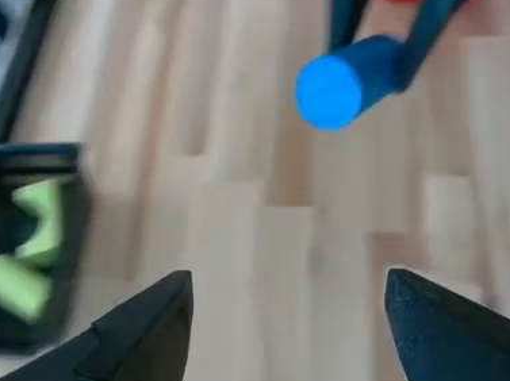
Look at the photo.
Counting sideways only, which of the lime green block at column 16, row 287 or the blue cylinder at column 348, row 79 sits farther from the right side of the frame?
The lime green block
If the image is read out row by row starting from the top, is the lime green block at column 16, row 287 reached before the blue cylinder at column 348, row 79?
No
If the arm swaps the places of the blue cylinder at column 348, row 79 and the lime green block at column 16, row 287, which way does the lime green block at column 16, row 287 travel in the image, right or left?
Right
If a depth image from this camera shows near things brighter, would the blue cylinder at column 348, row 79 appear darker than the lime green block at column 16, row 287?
No
